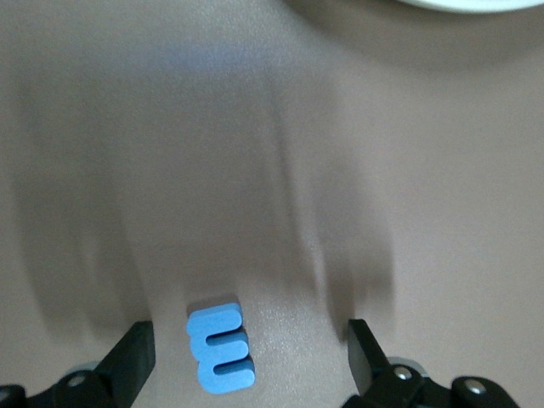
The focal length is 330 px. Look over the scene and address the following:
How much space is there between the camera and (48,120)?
5.21 inches

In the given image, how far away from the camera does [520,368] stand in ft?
0.54

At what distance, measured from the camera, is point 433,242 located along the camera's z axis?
15.3 centimetres

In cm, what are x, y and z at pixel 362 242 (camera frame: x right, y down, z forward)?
(4.0, 1.7, 15.0)

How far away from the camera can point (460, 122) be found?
15.0 centimetres

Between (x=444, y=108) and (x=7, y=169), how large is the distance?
0.19 metres

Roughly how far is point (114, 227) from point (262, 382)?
96mm

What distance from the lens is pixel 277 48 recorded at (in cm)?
13.9

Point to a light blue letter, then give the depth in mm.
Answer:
(221, 348), 140 mm

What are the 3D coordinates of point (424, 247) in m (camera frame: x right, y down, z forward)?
(0.070, 0.020, 0.153)

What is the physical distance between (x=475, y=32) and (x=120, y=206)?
174mm

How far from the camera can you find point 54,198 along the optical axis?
0.14 metres

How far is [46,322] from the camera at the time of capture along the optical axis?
139 millimetres

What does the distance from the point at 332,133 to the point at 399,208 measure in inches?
1.82

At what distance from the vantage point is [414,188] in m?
0.15
